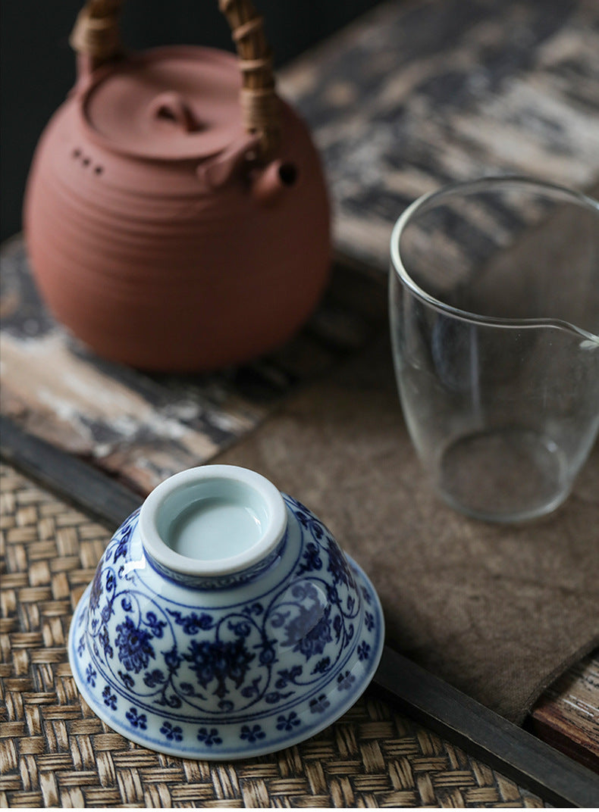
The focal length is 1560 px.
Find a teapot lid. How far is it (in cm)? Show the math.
Location: (166, 103)
Edges: (81, 110), (237, 98)
Size in pixels = sqrt((237 - 81)**2 + (110 - 98)**2) = 156 px
Real size ~ 7.2 cm
Distance from the camera = focal length * real size / size in pixels = 1560 * 7.2 / 156 = 72.0 cm
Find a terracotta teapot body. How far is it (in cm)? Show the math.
Location: (176, 215)
Edges: (95, 71), (251, 357)
Size in pixels = sqrt((251 - 95)**2 + (357 - 71)**2) = 326 px
Real size ~ 14.8 cm
Distance from the camera = focal length * real size / size in pixels = 1560 * 14.8 / 326 = 70.8 cm
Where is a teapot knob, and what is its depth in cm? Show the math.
Location: (174, 111)
Edges: (152, 99), (202, 127)
Size in pixels = sqrt((202 - 152)**2 + (127 - 99)**2) = 57 px
Real size ~ 2.6 cm
Distance from the camera = focal length * real size / size in pixels = 1560 * 2.6 / 57 = 71.2 cm
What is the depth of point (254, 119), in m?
0.685
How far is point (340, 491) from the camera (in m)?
0.702
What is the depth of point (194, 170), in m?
0.692
